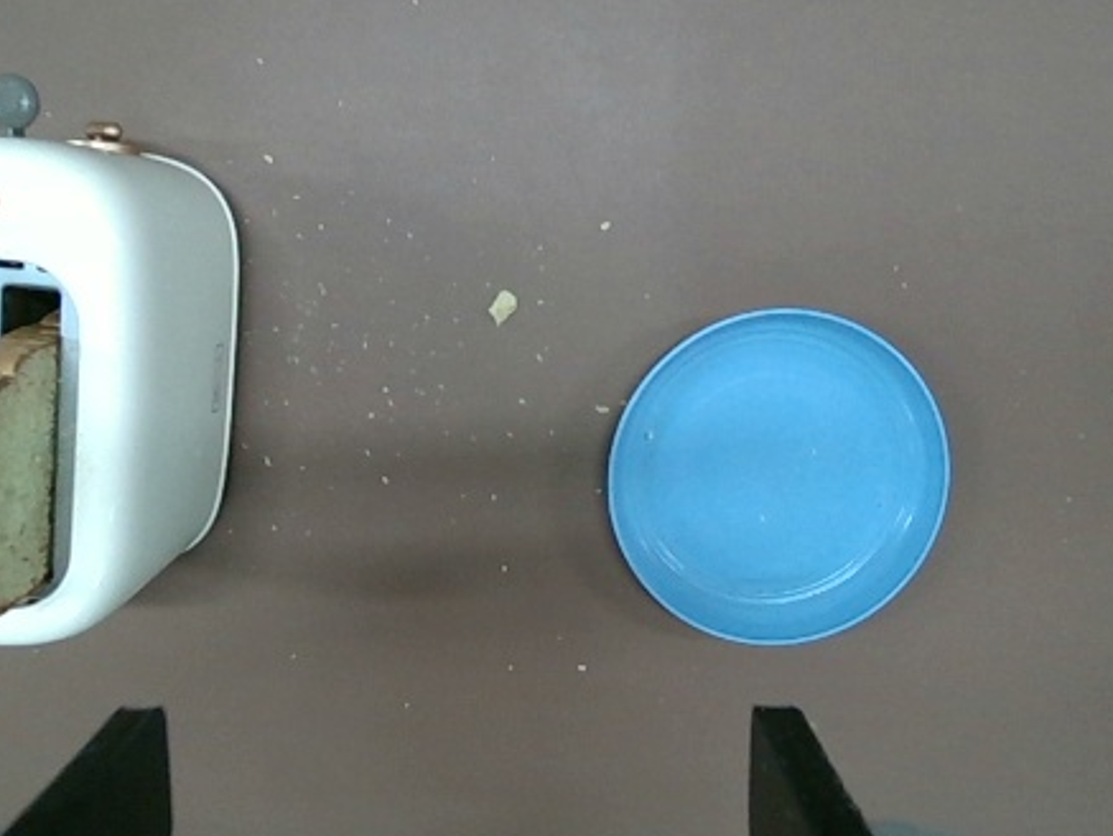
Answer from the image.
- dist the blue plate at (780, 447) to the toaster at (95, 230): 38.7cm
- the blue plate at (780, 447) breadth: 19.7cm
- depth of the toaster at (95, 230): 40.7cm
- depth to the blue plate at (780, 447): 58.3cm
